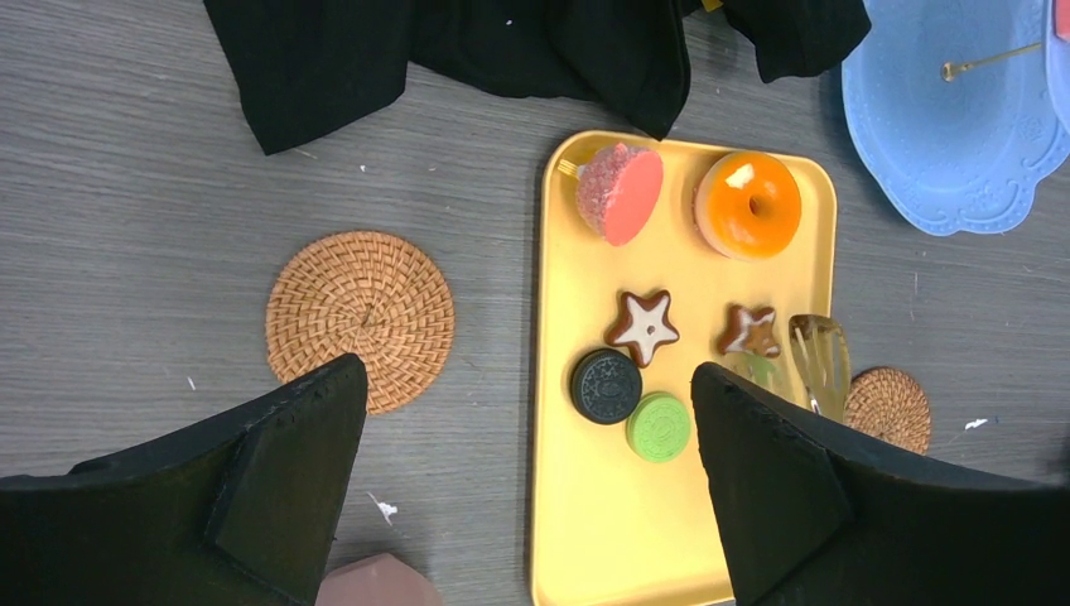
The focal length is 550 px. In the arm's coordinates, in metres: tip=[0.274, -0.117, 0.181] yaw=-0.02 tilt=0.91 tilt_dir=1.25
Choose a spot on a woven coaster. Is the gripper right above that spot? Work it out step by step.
Woven coaster: pixel (362, 302)
Spot straight below the gripper: (425, 334)
Gap right in the image ≈ -0.033 m
Gap up in the image ≈ 0.018 m
Image right, in the arm's axes = (cos(yaw), sin(yaw)) = (cos(-0.02), sin(-0.02)) = (1.000, -0.020)
Image up, in the arm's axes = (-sin(yaw), cos(yaw)) = (0.020, 1.000)
Move = gap right × image right + gap up × image up = -0.033 × (1.000, -0.020) + 0.018 × (0.020, 1.000) = (-0.033, 0.019) m
New position = tip + move = (0.274, -0.117) + (-0.033, 0.019) = (0.241, -0.098) m
Length of the move = √((-0.033)² + 0.019²) = 0.038 m
Lined up (within 0.02 m)? 0.038 ≥ 0.02, so no
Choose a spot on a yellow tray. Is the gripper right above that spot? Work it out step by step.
Yellow tray: pixel (626, 542)
Spot straight below the gripper: (425, 334)
Gap right in the image ≈ 0.132 m
Gap up in the image ≈ -0.140 m
Image right, in the arm's axes = (cos(yaw), sin(yaw)) = (cos(-0.02), sin(-0.02)) = (1.000, -0.020)
Image up, in the arm's axes = (-sin(yaw), cos(yaw)) = (0.020, 1.000)
Move = gap right × image right + gap up × image up = 0.132 × (1.000, -0.020) + (-0.140) × (0.020, 1.000) = (0.129, -0.143) m
New position = tip + move = (0.274, -0.117) + (0.129, -0.143) = (0.403, -0.260) m
Length of the move = √(0.129² + (-0.143)²) = 0.193 m
Lined up (within 0.02 m)? 0.193 ≥ 0.02, so no
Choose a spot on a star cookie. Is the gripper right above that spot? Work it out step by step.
Star cookie: pixel (640, 331)
Spot straight below the gripper: (425, 334)
Gap right in the image ≈ 0.129 m
Gap up in the image ≈ 0.000 m
Image right, in the arm's axes = (cos(yaw), sin(yaw)) = (cos(-0.02), sin(-0.02)) = (1.000, -0.020)
Image up, in the arm's axes = (-sin(yaw), cos(yaw)) = (0.020, 1.000)
Move = gap right × image right + gap up × image up = 0.129 × (1.000, -0.020) + 0.000 × (0.020, 1.000) = (0.129, -0.003) m
New position = tip + move = (0.274, -0.117) + (0.129, -0.003) = (0.403, -0.120) m
Length of the move = √(0.129² + (-0.003)²) = 0.129 m
Lined up (within 0.02 m)? 0.129 ≥ 0.02, so no
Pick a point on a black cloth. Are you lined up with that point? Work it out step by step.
Black cloth: pixel (321, 53)
Spot straight below the gripper: (425, 334)
Gap right in the image ≈ -0.054 m
Gap up in the image ≈ 0.134 m
Image right, in the arm's axes = (cos(yaw), sin(yaw)) = (cos(-0.02), sin(-0.02)) = (1.000, -0.020)
Image up, in the arm's axes = (-sin(yaw), cos(yaw)) = (0.020, 1.000)
Move = gap right × image right + gap up × image up = -0.054 × (1.000, -0.020) + 0.134 × (0.020, 1.000) = (-0.051, 0.135) m
New position = tip + move = (0.274, -0.117) + (-0.051, 0.135) = (0.223, 0.018) m
Length of the move = √((-0.051)² + 0.135²) = 0.144 m
Lined up (within 0.02 m)? 0.144 ≥ 0.02, so no
